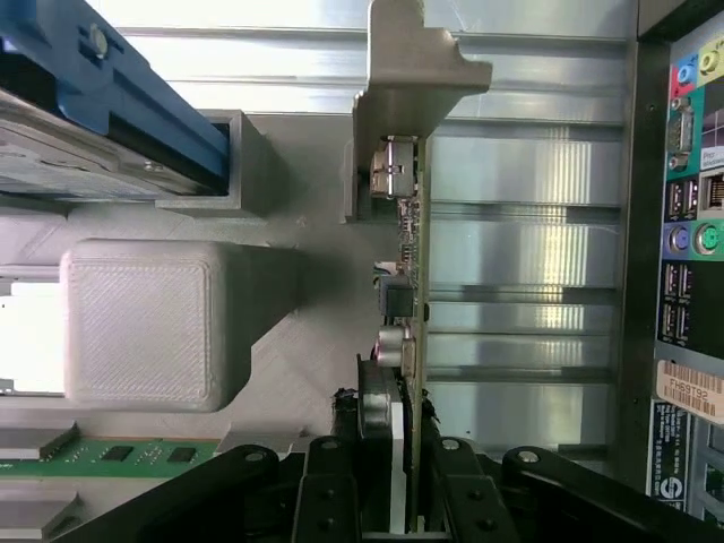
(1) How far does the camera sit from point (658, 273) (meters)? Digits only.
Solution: 0.197
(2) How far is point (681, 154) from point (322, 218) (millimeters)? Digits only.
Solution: 156
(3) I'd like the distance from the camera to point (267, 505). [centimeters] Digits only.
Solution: 9.6
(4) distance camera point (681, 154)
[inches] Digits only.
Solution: 7.3
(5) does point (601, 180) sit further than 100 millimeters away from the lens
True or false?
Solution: true
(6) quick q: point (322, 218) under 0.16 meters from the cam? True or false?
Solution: false
